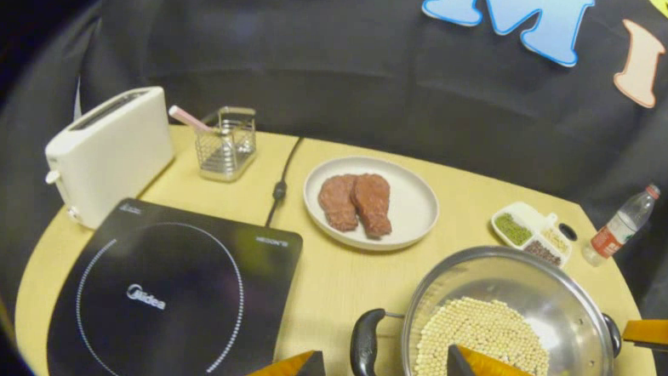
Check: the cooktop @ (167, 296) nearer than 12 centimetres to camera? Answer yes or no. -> no
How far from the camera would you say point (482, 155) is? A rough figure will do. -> approx. 59 centimetres
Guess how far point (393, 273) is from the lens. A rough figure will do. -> approx. 34 centimetres
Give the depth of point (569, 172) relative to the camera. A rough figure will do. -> approx. 55 centimetres
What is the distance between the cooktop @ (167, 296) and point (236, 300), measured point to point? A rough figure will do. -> approx. 8 centimetres
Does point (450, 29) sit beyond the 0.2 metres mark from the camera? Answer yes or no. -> yes
